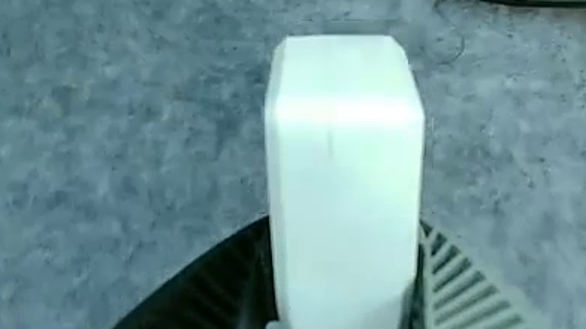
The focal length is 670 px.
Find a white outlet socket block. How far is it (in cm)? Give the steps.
Location: (344, 189)
Opposite edges: (269, 204), (419, 204)
Apparent size = 419 − 269 = 150 px
Real size ≈ 2.3 cm
Depth = focal length × real size ÷ apparent size = 670 × 2.3 ÷ 150 = 10.3 cm
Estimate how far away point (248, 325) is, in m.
0.11
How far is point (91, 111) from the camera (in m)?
0.16
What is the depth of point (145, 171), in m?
0.16
